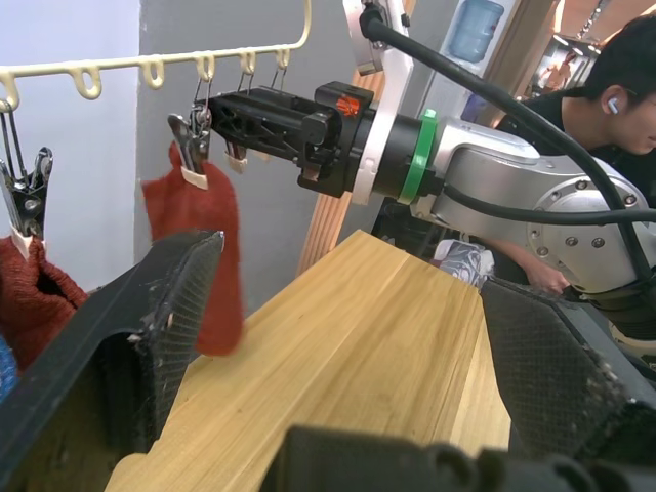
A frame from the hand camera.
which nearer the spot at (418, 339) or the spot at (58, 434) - The spot at (58, 434)
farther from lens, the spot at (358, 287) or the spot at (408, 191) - The spot at (358, 287)
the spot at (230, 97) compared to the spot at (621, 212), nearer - The spot at (621, 212)
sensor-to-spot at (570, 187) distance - 20 cm
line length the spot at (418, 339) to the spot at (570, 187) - 30 cm
